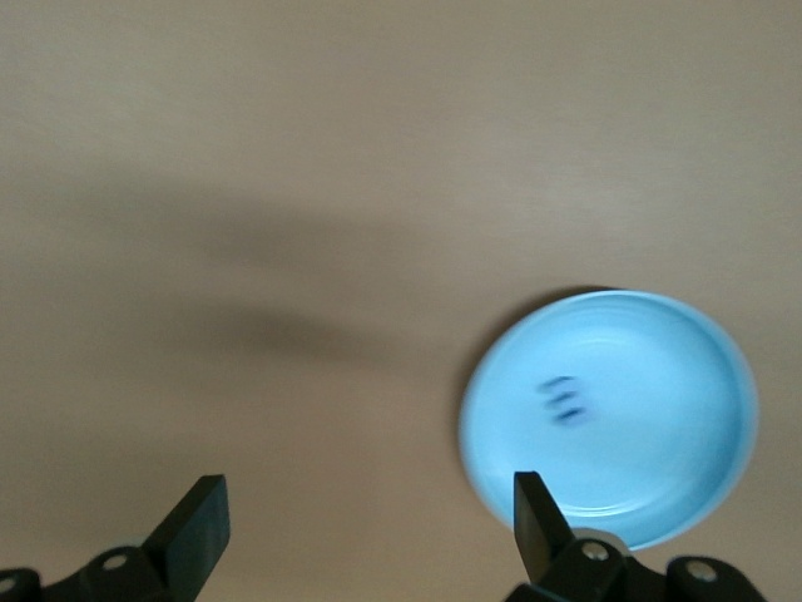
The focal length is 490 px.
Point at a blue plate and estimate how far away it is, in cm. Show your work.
Location: (619, 394)
Opposite edges: (468, 387), (754, 442)
Span in pixels = √((754 - 468)² + (442 - 387)²) = 291 px
True span ≈ 19.7 cm
Depth = focal length × true span / span in pixels = 490 × 19.7 / 291 = 33.2 cm
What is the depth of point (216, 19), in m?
0.308
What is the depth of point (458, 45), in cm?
30.6
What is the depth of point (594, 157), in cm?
31.8
